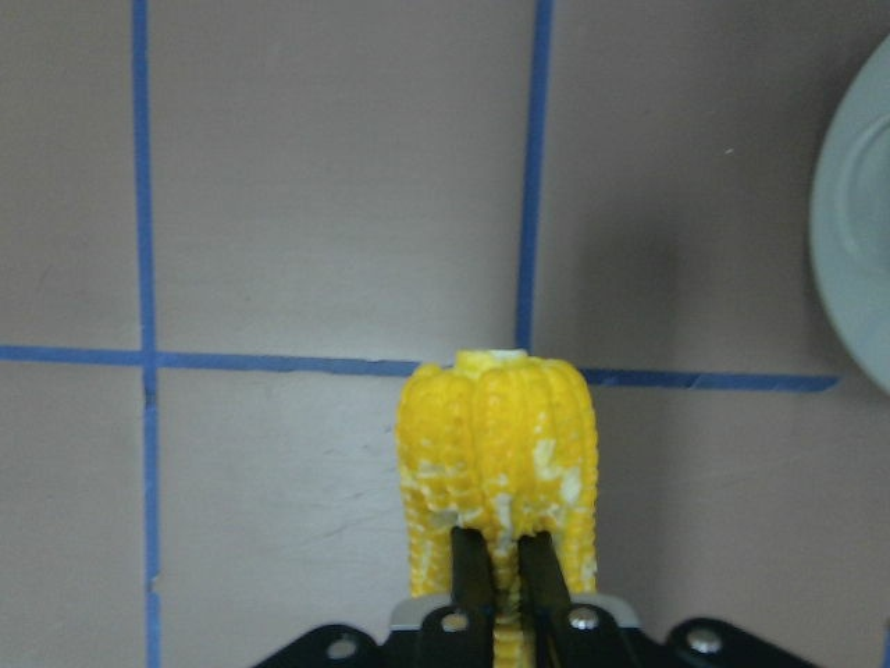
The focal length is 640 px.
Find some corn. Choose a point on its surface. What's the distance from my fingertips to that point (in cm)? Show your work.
Where the fingertips would meet: at (498, 567), depth ≈ 16.0 cm
Corn: at (495, 430), depth ≈ 15.1 cm
Ahead = object depth − fingertip depth = 15.1 − 16.0 = -0.9 cm
Right of the fingertips ≈ -0.1 cm
Down from the fingertips ≈ -3.6 cm
Distance = √(ahead² + right² + down²) = √((-0.9)² + (-0.1)² + (-3.6)²) = 3.7 cm
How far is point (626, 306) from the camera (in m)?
0.377
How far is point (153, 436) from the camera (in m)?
0.410
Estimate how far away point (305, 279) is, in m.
0.396
